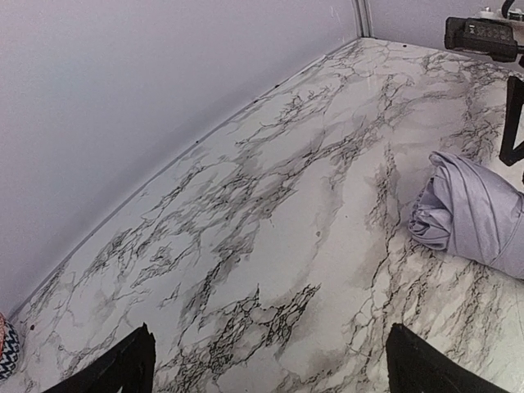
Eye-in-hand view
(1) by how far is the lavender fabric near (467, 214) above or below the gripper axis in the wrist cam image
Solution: up 0.9 cm
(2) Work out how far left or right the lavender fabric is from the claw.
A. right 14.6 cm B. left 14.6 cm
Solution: A. right 14.6 cm
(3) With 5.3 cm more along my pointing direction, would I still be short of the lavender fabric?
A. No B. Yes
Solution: B. Yes
